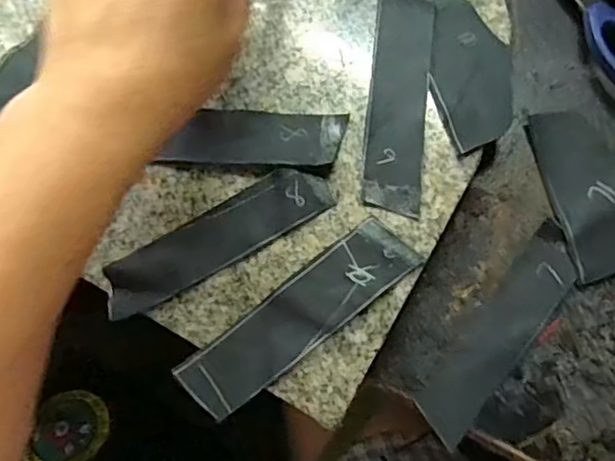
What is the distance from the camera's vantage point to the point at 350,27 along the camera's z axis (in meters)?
0.315

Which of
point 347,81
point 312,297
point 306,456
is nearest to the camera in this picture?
point 312,297

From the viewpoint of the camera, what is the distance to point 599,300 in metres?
0.291

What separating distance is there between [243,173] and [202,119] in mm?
36

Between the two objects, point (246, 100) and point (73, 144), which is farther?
point (246, 100)

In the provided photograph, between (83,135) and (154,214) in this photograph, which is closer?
(83,135)

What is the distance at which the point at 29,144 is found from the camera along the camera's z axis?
8.19 inches

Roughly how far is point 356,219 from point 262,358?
79mm

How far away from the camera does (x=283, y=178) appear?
0.294 meters

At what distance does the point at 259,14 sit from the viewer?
12.61 inches

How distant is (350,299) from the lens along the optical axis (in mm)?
278

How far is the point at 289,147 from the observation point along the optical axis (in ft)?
0.977

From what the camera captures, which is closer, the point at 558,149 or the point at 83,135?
the point at 83,135

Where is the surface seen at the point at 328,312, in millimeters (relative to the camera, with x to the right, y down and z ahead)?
(10, 38, 279)

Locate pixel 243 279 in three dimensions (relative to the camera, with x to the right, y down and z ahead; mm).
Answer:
(-30, 23, 286)

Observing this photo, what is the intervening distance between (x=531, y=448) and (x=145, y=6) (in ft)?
0.835

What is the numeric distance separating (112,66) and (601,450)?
0.271 meters

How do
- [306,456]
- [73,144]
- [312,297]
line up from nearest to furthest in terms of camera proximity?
[73,144] → [312,297] → [306,456]

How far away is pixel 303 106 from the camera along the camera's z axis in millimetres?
306

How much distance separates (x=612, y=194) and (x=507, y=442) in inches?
5.39

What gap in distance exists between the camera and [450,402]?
0.937ft

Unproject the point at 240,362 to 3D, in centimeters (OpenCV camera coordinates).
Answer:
(-3.0, 6.0, 27.5)

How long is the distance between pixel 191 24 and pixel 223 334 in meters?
0.137
